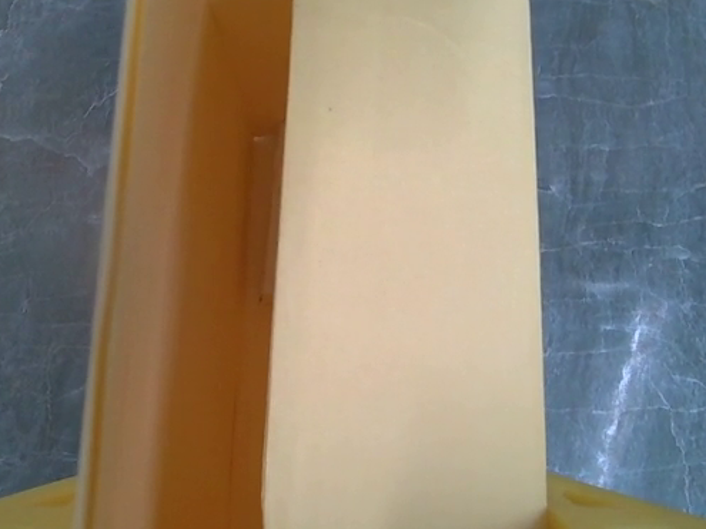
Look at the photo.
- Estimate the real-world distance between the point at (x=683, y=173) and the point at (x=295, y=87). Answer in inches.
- about 6.7 inches
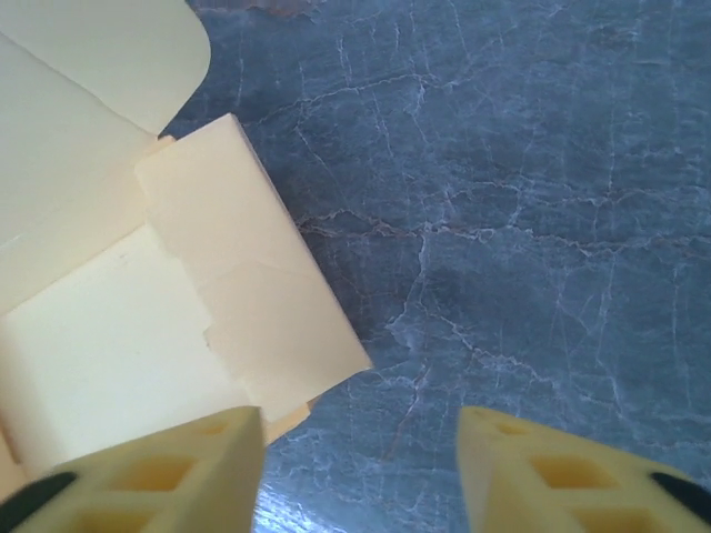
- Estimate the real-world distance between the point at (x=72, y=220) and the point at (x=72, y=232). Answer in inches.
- about 0.4 inches
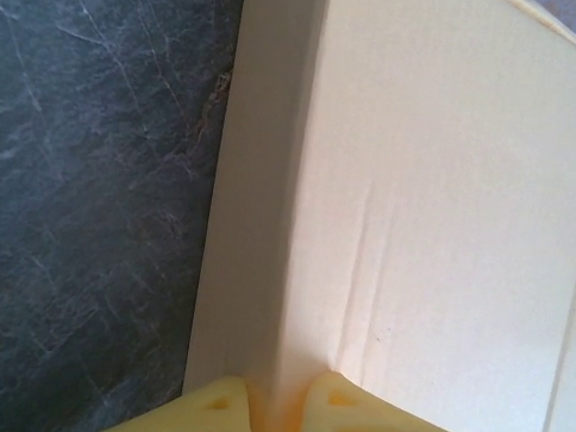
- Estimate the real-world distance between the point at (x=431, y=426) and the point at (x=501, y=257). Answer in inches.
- about 2.5 inches
